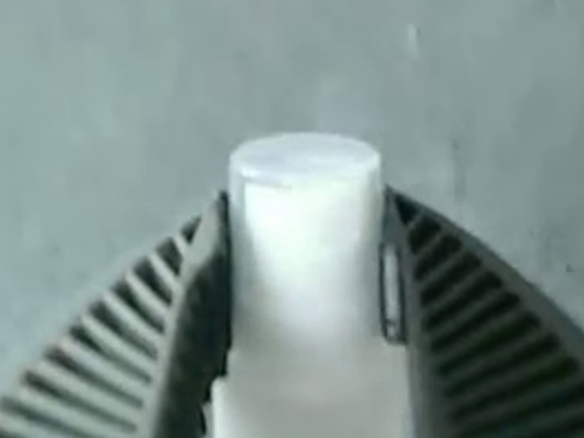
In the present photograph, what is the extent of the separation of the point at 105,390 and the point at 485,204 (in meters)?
0.296

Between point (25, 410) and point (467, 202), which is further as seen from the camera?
point (467, 202)

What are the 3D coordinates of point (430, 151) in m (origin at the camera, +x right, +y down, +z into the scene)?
(0.055, -0.027, 0.393)

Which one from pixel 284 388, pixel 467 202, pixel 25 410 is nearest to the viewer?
pixel 25 410

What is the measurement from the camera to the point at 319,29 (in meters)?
0.431

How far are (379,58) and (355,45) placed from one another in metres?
0.014

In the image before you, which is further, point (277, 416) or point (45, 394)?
point (277, 416)

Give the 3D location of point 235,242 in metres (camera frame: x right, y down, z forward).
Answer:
(-0.007, 0.003, 0.130)

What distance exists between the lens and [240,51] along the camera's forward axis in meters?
0.435

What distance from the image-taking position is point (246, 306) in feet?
0.433

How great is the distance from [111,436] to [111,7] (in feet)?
1.293

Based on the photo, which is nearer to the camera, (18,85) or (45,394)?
(45,394)

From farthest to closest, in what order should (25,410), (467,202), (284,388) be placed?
1. (467,202)
2. (284,388)
3. (25,410)

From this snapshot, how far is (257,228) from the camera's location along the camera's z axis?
127 millimetres

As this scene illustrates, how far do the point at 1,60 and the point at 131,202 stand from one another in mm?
105

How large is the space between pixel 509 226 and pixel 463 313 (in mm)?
275

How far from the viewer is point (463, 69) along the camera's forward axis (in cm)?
40.6

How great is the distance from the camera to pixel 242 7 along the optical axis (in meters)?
0.445

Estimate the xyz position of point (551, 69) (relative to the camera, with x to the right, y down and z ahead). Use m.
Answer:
(0.106, -0.060, 0.397)

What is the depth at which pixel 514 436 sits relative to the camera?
0.295 feet

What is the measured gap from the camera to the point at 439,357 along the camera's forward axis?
10.1 cm

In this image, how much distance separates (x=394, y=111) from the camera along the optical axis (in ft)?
1.328
